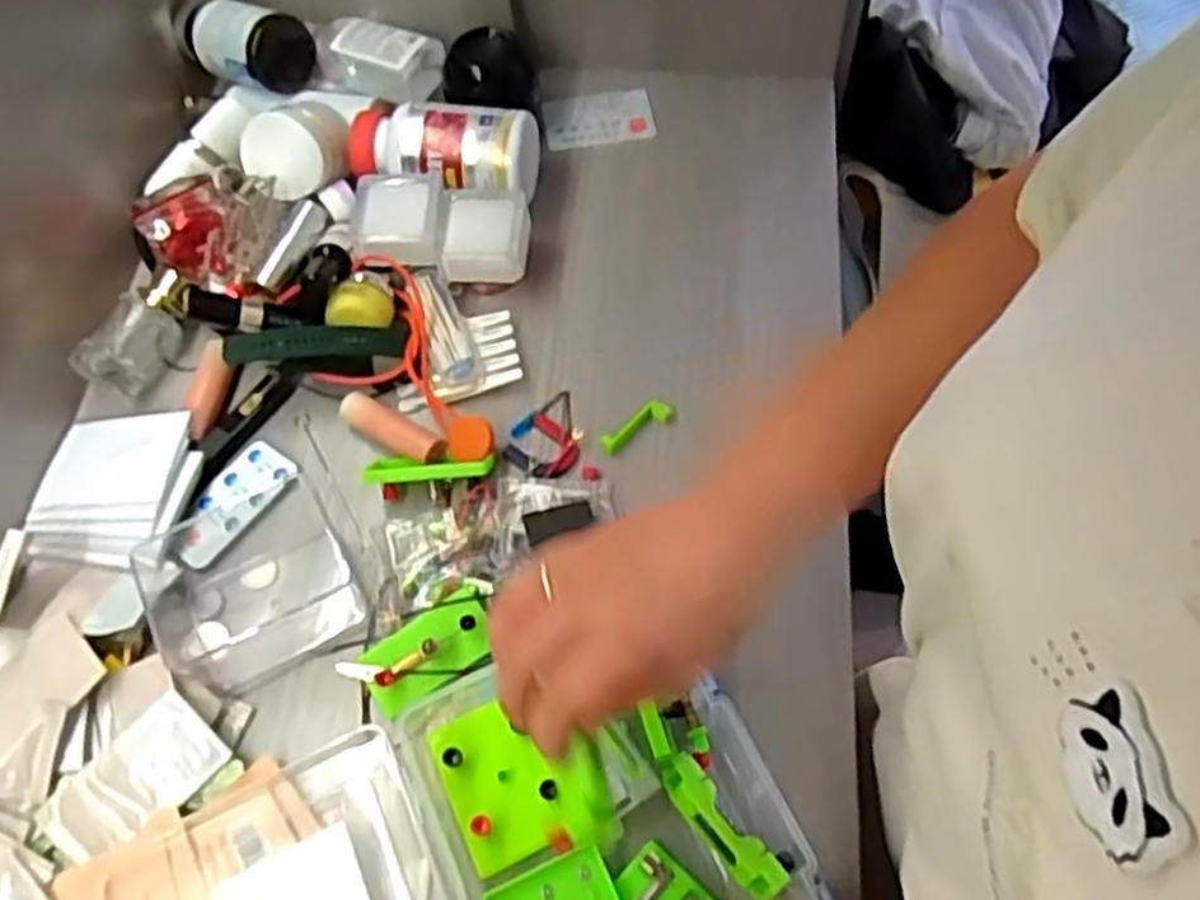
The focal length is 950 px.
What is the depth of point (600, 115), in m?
0.740
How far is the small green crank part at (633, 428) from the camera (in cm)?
60.3
